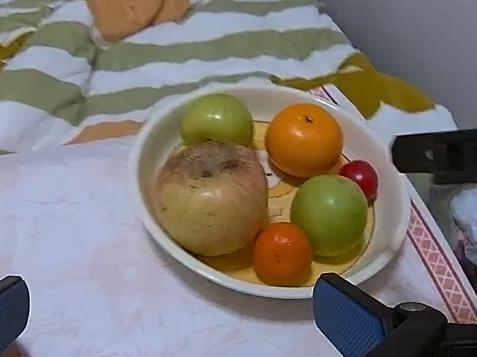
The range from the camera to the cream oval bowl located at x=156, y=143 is 35.6 centimeters.
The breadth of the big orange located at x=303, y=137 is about 5.7 centimeters.
